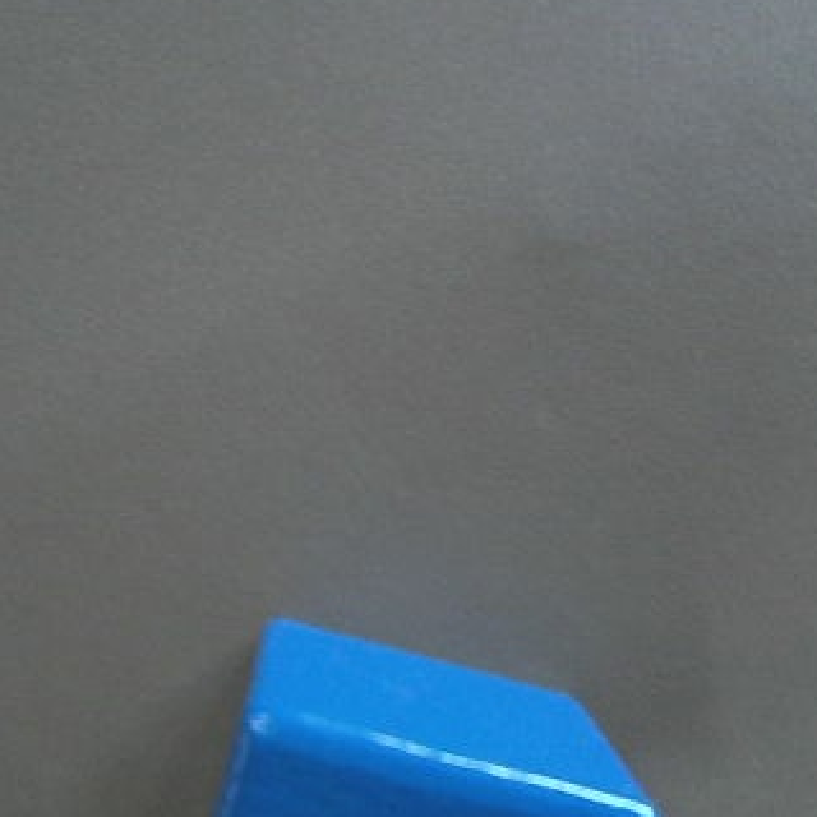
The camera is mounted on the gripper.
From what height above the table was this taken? 18.3cm
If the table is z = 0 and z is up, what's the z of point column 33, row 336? 0.0cm
